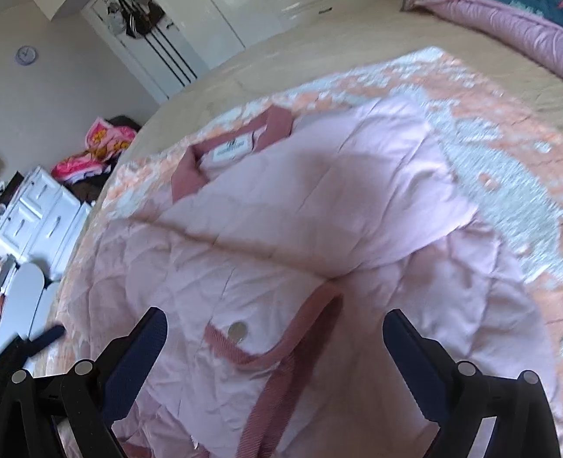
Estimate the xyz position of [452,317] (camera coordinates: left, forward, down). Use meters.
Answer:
(-0.112, 0.142, 0.057)

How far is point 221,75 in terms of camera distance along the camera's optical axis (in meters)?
1.063

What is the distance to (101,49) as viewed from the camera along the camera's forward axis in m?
2.027

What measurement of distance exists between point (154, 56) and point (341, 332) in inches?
134.11

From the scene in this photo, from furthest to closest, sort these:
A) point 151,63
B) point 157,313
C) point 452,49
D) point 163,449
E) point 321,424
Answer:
point 151,63 → point 452,49 → point 163,449 → point 321,424 → point 157,313

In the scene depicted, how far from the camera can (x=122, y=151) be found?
1776 millimetres

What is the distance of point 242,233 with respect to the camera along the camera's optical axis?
249 millimetres

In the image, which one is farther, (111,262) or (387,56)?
(387,56)

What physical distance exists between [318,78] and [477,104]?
14.24 inches

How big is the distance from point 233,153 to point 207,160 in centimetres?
5.7

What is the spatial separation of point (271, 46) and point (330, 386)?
4.273ft

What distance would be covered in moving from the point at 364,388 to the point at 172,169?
1.877ft

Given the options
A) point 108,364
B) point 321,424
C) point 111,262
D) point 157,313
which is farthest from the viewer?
point 111,262

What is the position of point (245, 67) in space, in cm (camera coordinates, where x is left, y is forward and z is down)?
(14.1, 93.6, -65.5)

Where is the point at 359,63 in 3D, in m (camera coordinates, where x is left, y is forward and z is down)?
(-0.177, 0.504, -0.375)

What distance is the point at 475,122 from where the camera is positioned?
25.6 cm

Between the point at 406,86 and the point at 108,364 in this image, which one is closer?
the point at 108,364

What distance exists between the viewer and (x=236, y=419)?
135 mm

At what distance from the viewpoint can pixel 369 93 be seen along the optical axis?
15.17 inches

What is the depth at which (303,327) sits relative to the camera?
6.11 inches

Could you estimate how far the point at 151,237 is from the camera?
0.286m

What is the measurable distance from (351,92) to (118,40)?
3.318 metres

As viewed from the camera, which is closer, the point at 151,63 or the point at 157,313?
the point at 157,313
